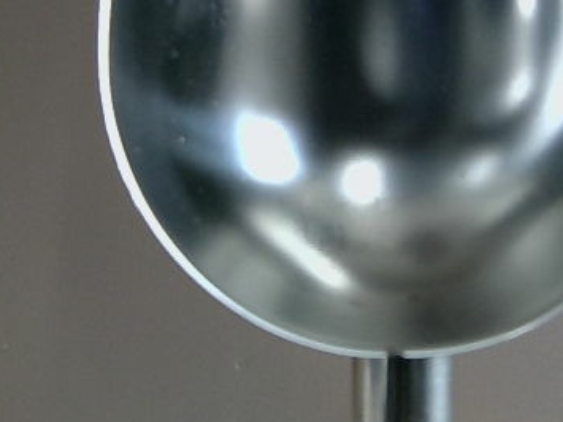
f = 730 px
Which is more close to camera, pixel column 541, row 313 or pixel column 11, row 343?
pixel column 541, row 313
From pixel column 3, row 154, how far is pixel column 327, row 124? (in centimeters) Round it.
20
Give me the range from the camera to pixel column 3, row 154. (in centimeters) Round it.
30
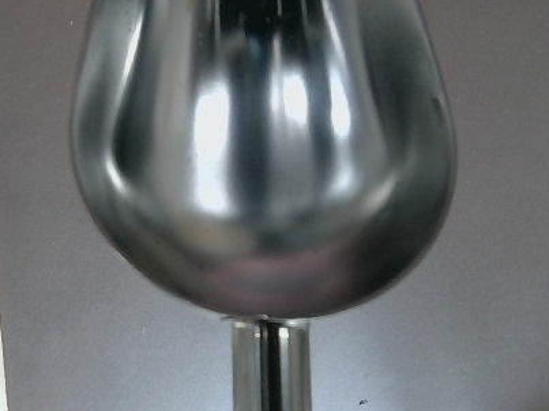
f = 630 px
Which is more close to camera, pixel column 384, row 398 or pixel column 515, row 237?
pixel column 515, row 237
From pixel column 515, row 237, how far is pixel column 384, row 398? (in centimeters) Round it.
17
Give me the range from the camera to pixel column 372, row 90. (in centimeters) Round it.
10
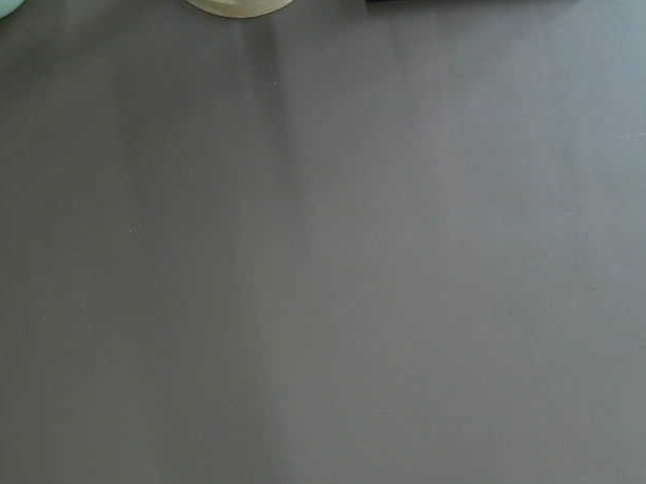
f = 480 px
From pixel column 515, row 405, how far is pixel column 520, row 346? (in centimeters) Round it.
5
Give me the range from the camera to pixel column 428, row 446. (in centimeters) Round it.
39
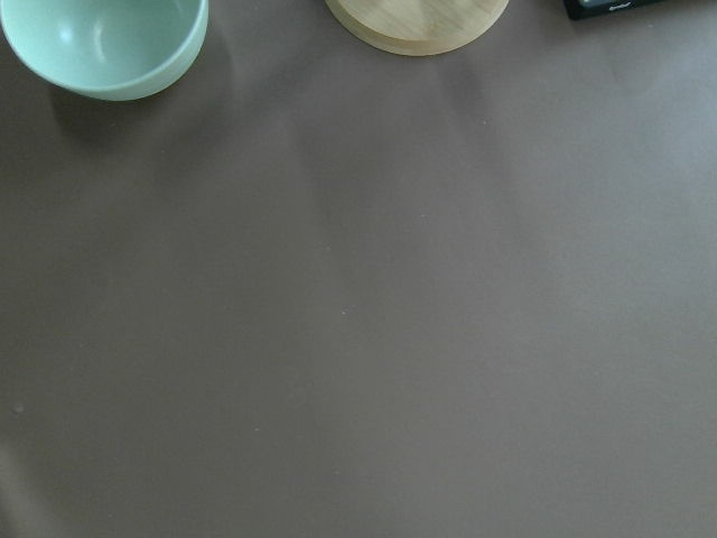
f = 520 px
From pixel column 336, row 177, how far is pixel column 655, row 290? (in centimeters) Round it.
24
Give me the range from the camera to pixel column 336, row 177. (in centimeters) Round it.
37
